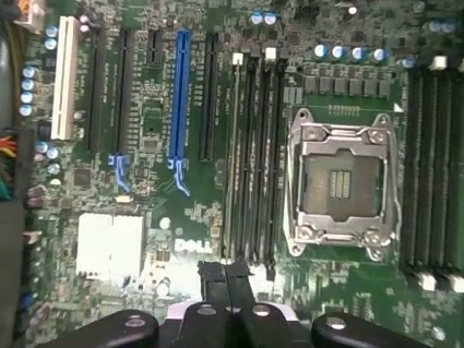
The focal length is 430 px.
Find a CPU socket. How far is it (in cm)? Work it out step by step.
Location: (341, 194)
Edges: (339, 245), (345, 126)
Size in the image = √((345 - 339)² + (245 - 126)²) = 119 px
Real size ≈ 8.2 cm
Depth = focal length × real size / size in the image = 430 × 8.2 / 119 = 29.6 cm
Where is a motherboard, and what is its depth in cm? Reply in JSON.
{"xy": [275, 126], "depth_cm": 29.9}
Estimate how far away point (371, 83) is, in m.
0.297
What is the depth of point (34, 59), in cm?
31.1
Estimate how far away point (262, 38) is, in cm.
30.7
